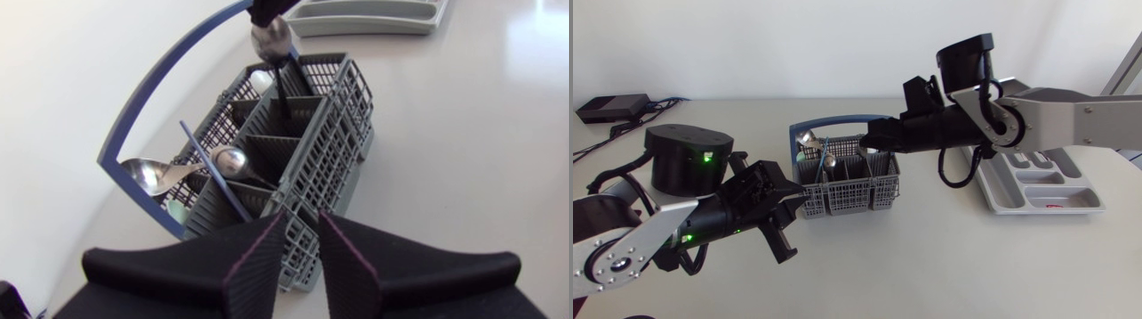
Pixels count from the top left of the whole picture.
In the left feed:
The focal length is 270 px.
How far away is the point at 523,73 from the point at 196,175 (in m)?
0.44

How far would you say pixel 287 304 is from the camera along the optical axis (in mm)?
247

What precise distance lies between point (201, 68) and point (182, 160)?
534 millimetres

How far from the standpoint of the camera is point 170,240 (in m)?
0.39

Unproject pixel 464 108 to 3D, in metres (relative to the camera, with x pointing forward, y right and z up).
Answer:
(0.280, 0.221, 0.061)

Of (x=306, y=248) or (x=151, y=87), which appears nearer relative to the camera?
(x=151, y=87)

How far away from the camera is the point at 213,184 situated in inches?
8.89

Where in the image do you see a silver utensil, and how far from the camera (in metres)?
(276, 38), 0.165 metres

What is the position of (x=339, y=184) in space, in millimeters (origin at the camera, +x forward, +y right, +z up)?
(259, 53, -25)

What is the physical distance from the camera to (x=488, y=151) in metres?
0.23

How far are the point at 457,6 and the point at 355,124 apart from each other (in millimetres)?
422

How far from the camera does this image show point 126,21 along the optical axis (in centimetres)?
53.7

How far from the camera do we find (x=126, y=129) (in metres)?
0.16

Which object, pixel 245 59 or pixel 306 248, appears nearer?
pixel 306 248

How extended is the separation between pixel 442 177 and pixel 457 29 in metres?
0.31

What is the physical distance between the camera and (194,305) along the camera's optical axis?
0.126ft

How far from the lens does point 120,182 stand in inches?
6.23

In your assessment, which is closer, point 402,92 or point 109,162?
point 109,162
